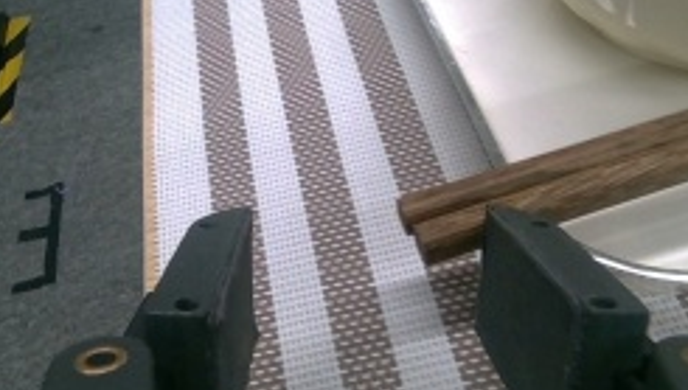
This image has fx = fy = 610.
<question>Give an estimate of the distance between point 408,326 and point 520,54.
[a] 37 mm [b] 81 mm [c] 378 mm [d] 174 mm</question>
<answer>[b]</answer>
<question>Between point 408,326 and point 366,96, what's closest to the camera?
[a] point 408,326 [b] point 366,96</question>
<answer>[a]</answer>
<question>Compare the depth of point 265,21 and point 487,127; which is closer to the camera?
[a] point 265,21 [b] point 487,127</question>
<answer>[b]</answer>
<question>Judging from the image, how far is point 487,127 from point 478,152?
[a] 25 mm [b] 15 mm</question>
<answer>[a]</answer>
